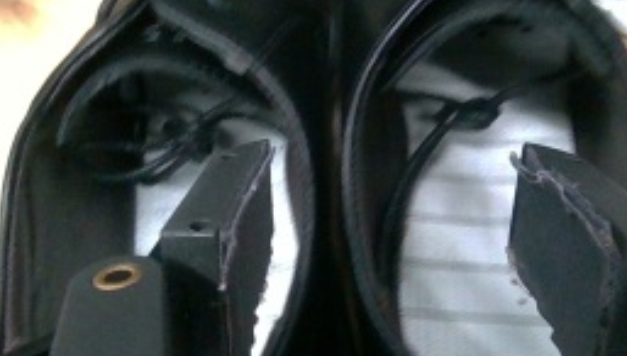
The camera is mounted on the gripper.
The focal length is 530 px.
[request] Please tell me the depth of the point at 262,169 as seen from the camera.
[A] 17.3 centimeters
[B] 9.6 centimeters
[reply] [B] 9.6 centimeters
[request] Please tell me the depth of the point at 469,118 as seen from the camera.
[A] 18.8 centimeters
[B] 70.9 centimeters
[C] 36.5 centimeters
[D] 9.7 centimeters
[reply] [A] 18.8 centimeters
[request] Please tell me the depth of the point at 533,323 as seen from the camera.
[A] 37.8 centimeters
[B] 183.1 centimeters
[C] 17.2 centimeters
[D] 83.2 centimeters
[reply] [C] 17.2 centimeters
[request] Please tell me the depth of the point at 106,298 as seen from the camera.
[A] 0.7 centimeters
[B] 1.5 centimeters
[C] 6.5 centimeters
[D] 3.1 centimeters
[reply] [C] 6.5 centimeters
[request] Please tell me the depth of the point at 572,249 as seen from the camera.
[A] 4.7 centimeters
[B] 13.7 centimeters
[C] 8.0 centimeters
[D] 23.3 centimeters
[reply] [C] 8.0 centimeters
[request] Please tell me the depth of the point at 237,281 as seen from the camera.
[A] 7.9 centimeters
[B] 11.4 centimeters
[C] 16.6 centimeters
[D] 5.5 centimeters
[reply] [A] 7.9 centimeters
